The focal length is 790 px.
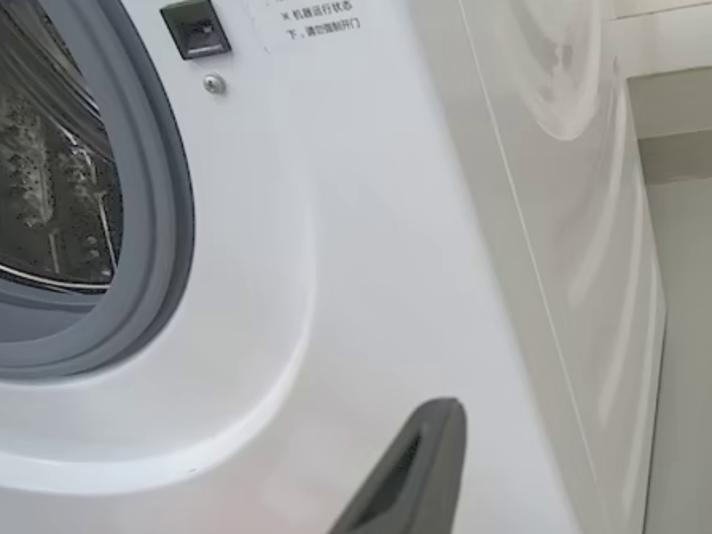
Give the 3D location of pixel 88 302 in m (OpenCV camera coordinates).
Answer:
(-0.161, 0.025, 0.560)

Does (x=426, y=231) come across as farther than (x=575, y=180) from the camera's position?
No

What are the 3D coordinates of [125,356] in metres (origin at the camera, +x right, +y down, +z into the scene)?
(-0.129, 0.054, 0.509)

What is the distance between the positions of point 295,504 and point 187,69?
259mm

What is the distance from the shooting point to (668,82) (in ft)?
4.177

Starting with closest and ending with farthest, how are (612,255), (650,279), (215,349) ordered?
(215,349)
(612,255)
(650,279)

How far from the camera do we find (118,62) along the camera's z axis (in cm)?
38.6

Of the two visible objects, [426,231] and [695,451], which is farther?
[695,451]

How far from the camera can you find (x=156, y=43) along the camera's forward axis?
1.235ft

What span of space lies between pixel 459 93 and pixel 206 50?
10.6 centimetres

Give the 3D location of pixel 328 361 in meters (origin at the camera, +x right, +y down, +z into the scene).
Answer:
(-0.013, 0.048, 0.420)

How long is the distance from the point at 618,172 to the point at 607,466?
26.6 cm

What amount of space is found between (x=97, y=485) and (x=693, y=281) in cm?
66.6

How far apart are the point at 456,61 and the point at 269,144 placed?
92mm

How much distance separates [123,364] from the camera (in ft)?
1.672

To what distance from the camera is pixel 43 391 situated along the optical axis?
1.790 ft

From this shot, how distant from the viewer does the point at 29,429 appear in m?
0.571

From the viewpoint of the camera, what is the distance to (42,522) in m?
0.600

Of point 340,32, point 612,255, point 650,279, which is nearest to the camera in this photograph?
point 340,32

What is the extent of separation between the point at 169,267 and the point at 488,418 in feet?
0.587

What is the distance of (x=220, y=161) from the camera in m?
0.398

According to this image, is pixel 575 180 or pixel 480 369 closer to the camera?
pixel 480 369

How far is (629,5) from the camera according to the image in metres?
1.178
